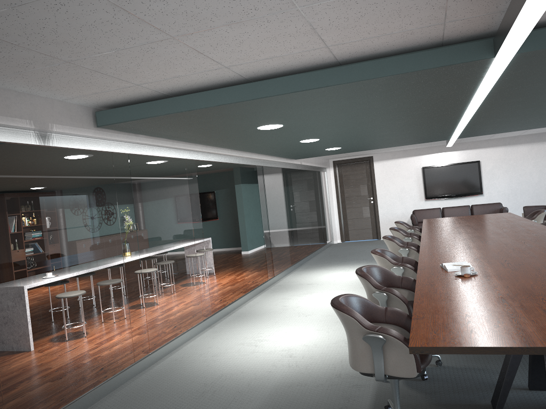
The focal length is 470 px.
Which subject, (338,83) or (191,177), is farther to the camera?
(191,177)

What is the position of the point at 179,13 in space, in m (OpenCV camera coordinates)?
(-0.40, -0.82, 2.04)

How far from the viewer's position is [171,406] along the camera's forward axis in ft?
10.7

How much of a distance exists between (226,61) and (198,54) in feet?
0.78

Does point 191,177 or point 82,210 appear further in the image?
point 191,177

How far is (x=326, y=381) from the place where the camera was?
3418 mm

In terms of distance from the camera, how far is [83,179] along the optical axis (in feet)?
11.8

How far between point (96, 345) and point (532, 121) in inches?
243

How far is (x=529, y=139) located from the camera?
1089cm

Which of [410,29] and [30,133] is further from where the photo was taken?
[30,133]

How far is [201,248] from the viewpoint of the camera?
5331 millimetres

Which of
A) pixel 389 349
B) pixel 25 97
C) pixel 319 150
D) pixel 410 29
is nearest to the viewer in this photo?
pixel 389 349

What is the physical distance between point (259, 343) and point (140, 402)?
1.37 m

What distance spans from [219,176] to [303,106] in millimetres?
9858

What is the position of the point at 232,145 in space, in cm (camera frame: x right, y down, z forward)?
(-48, -71, 569)

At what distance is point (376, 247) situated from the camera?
34.9ft

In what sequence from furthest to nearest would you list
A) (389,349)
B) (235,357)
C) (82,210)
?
1. (235,357)
2. (82,210)
3. (389,349)

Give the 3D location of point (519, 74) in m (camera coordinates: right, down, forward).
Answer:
(1.72, -0.90, 3.29)

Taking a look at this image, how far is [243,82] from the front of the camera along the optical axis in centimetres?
335

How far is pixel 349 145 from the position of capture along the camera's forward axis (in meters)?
7.19

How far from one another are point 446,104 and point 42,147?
335cm

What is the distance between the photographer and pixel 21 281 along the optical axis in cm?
296

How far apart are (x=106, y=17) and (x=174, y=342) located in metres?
3.33
